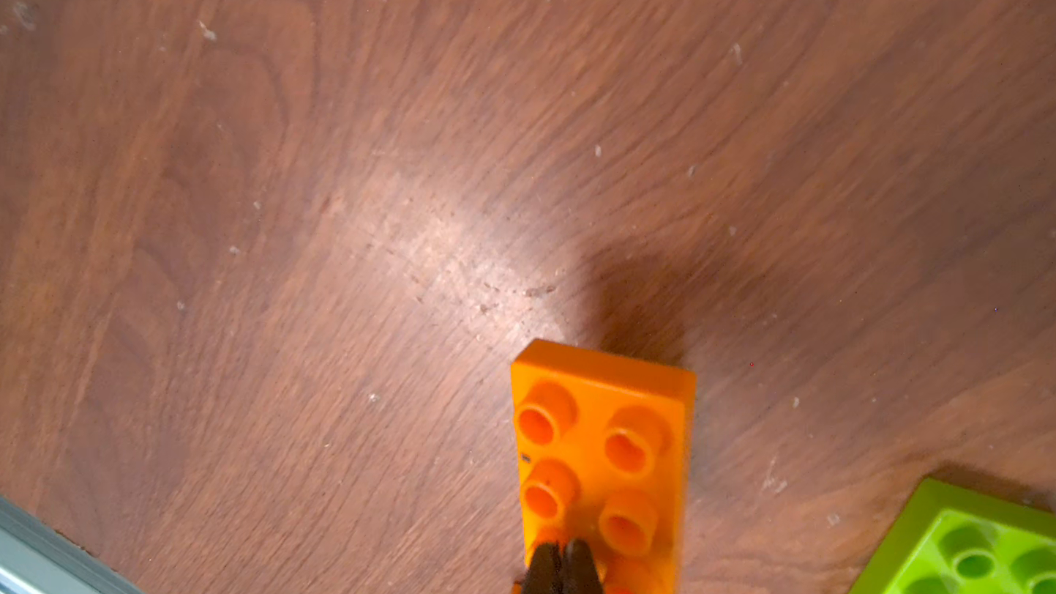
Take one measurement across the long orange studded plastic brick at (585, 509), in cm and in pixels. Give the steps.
Actual span ≈ 3.1 cm
Edges: (520, 504), (680, 518)
Span in the image = sqrt((680 - 520)^2 + (518 - 504)^2) = 161 px
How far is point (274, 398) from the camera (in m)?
0.140
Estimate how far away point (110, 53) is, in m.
0.111
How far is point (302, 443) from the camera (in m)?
0.145
